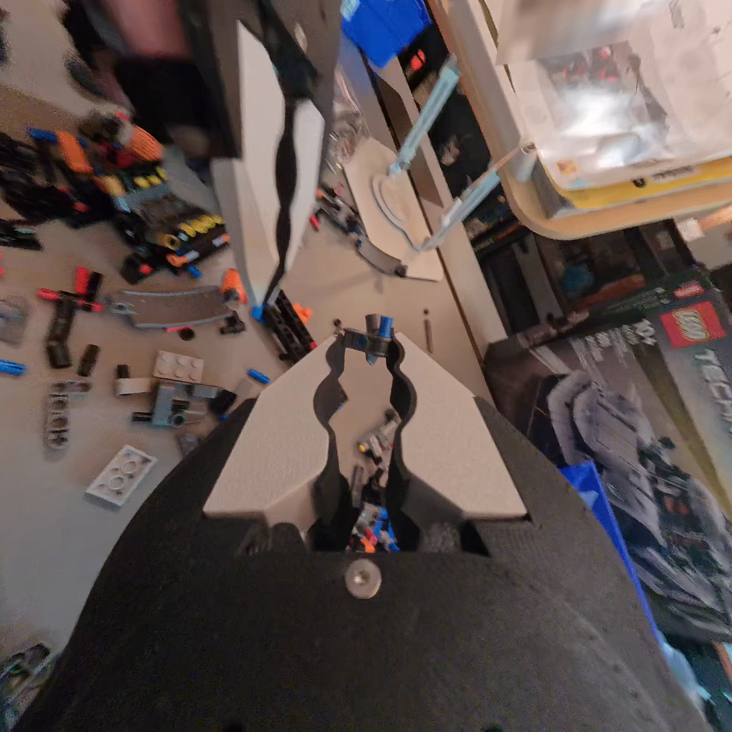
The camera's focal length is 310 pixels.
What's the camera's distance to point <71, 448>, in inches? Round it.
approximately 6 inches
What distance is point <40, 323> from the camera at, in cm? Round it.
approximately 15 centimeters
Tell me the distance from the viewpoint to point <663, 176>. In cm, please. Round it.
approximately 27 centimeters
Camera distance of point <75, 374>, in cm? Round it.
approximately 15 centimeters
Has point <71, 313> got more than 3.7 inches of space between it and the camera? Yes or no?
yes
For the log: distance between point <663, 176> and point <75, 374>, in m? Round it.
approximately 0.45 meters
